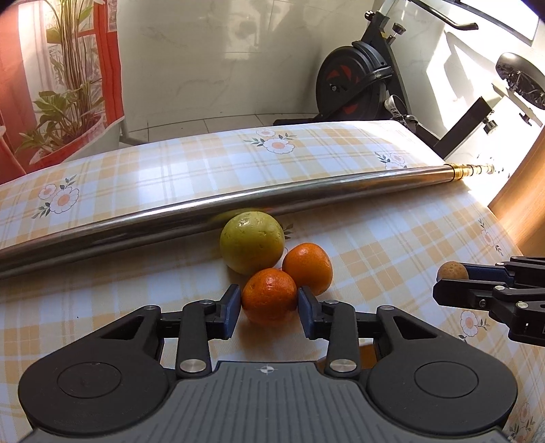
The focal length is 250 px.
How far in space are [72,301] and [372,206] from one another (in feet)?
0.977

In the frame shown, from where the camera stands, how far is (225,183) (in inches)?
9.89

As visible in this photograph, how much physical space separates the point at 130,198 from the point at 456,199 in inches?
16.91

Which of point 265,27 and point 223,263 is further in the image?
point 265,27

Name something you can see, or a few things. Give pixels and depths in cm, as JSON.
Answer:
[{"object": "green fruit", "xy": [252, 245], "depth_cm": 17.0}, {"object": "table", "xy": [391, 238], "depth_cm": 23.6}, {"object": "orange", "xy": [308, 268], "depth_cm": 16.8}, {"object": "exercise bike", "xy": [358, 81], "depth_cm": 89.3}, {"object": "long steel pole", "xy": [238, 204], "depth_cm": 20.0}]

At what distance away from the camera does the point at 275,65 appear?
3.673ft

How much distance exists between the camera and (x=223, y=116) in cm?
125.0

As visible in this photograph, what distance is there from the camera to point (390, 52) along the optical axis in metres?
0.724

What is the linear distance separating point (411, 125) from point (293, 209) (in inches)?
25.58

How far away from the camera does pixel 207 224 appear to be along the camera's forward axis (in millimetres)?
197

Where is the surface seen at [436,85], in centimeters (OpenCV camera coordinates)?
(75.4, -64.5, 80.9)

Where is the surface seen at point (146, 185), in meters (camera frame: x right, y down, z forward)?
(-0.123, -0.046, 0.235)

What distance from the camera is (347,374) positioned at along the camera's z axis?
0.186 feet

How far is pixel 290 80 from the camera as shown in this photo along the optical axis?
3.988 feet

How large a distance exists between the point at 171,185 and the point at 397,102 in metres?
0.726

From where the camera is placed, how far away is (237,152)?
28.8 centimetres

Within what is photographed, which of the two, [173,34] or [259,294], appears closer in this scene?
[259,294]

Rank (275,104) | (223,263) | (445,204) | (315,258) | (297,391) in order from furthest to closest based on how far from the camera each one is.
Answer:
1. (275,104)
2. (445,204)
3. (223,263)
4. (315,258)
5. (297,391)
